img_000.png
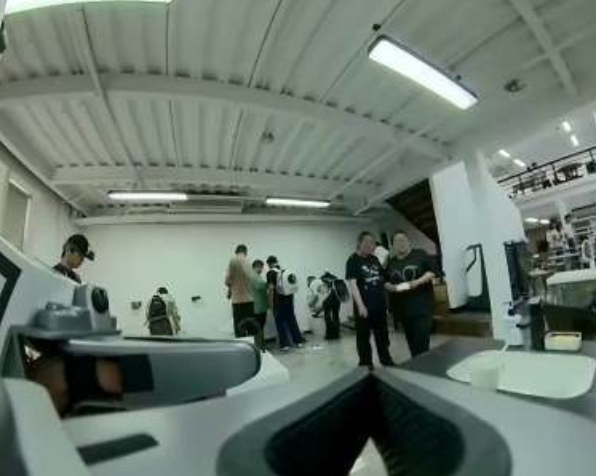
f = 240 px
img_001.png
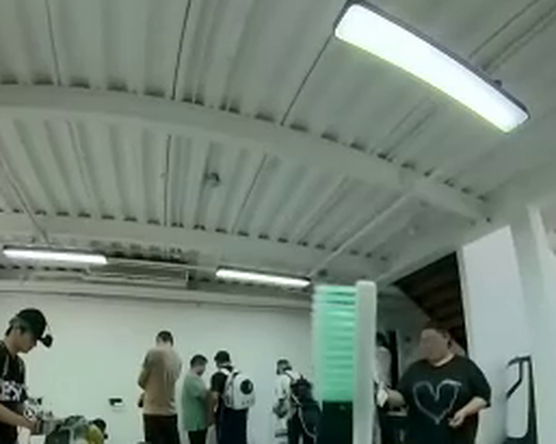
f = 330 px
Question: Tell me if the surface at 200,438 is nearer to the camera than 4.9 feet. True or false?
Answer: False

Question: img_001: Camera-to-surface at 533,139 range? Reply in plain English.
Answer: That's 6.5 feet.

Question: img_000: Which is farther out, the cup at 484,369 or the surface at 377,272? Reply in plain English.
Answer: Looks like the surface at 377,272.

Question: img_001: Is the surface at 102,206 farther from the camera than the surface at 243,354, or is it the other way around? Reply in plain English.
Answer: The surface at 243,354 is further.

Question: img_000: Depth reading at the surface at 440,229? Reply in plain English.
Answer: Somewhere near 10.0 feet.

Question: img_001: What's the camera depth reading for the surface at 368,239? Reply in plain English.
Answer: 11.5 feet or so.

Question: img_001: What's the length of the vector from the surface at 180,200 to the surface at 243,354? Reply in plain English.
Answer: Looks like 7.6 feet.

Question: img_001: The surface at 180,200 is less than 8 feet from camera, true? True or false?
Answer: False

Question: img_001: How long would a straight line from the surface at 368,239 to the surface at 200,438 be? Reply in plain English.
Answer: My estimate is 10.0 feet.

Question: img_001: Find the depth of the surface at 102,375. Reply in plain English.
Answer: I'd estimate 12.3 feet.

